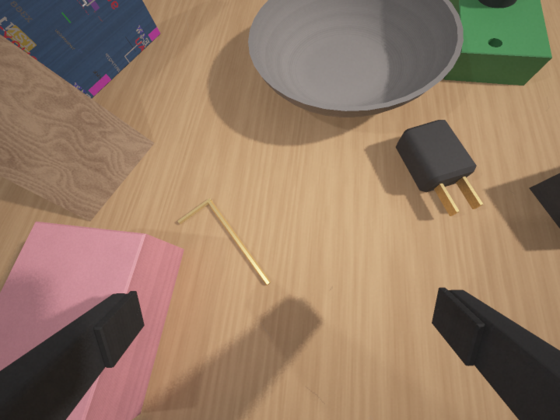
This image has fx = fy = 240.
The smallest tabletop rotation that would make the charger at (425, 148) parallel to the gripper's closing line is 75 degrees.
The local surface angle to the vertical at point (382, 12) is 46 degrees.
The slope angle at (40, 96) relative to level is 40 degrees.
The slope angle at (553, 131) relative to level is 0 degrees.
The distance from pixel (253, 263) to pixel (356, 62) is 159 millimeters.
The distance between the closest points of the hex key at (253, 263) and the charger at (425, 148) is 99 millimeters.
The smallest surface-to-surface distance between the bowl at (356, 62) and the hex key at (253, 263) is 75 millimeters.
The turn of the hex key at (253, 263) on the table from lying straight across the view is 52 degrees.
